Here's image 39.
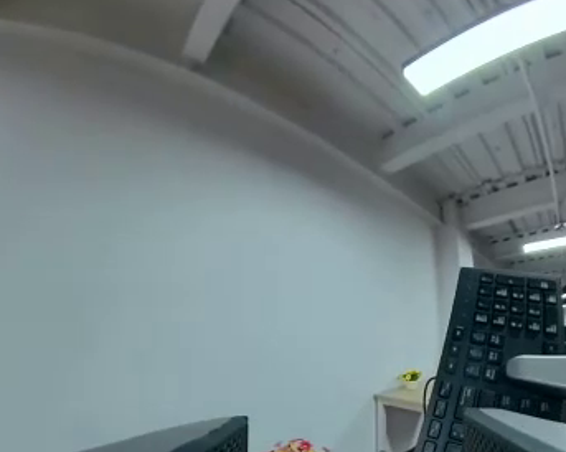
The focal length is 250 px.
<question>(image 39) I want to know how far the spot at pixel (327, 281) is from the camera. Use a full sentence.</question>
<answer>Seen from the camera, the spot at pixel (327, 281) lies at a depth of 165cm.</answer>
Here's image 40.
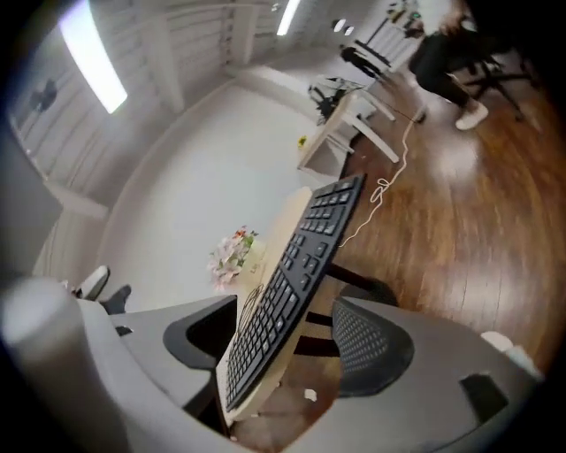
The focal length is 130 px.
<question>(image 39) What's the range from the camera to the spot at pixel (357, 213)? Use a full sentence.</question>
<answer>The scene depth at the spot at pixel (357, 213) is 199cm.</answer>
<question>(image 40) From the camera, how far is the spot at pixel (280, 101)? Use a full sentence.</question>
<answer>The spot at pixel (280, 101) is at a depth of 188cm.</answer>
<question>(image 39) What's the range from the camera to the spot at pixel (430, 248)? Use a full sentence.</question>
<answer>Along the camera's viewing axis, the spot at pixel (430, 248) is 251cm out.</answer>
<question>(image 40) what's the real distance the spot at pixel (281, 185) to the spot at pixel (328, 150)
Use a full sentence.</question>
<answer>The spot at pixel (281, 185) and the spot at pixel (328, 150) are 107cm apart.</answer>
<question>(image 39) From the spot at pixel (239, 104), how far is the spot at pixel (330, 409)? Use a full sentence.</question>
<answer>The spot at pixel (239, 104) and the spot at pixel (330, 409) sit about 207cm from each other.</answer>
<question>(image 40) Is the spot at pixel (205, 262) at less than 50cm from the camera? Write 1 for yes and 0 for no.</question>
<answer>0</answer>
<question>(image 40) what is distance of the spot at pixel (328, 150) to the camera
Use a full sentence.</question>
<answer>The spot at pixel (328, 150) lies at roughly 197cm from the camera.</answer>
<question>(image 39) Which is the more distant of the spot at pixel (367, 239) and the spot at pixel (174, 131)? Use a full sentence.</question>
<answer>Of the spot at pixel (367, 239) and the spot at pixel (174, 131), the more distant from the viewpoint is the spot at pixel (367, 239).</answer>
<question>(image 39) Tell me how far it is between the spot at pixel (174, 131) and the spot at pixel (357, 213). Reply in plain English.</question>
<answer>Straight-line distance, the spot at pixel (174, 131) to the spot at pixel (357, 213): 139cm.</answer>
